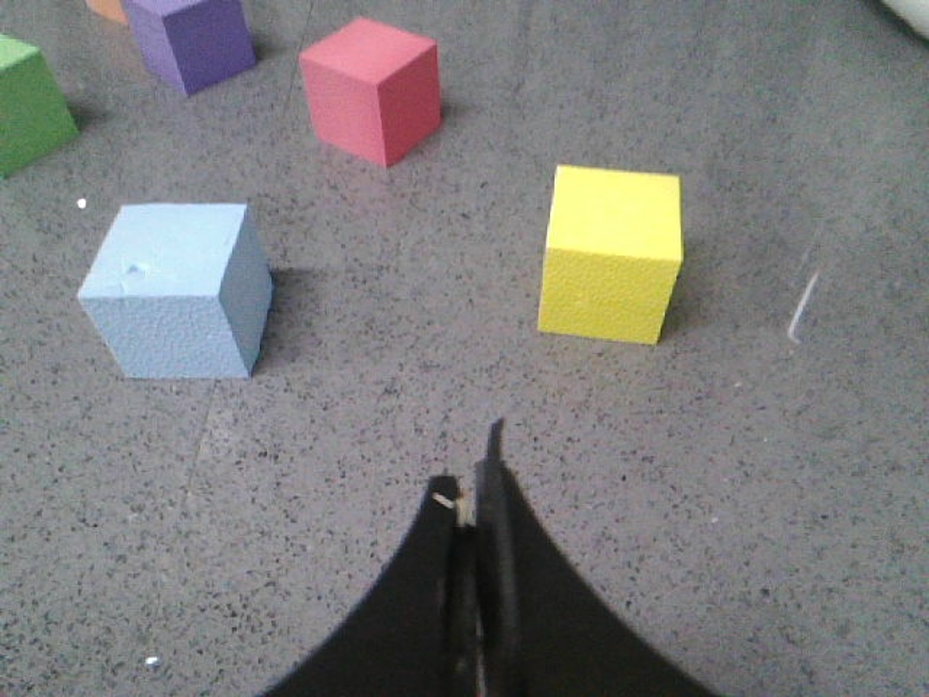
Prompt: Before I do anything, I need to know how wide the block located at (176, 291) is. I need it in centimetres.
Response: 9

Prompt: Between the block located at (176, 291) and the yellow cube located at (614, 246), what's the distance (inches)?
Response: 7

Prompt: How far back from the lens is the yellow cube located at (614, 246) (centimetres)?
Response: 32

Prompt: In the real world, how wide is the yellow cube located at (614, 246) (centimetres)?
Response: 6

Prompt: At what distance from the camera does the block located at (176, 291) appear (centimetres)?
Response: 31

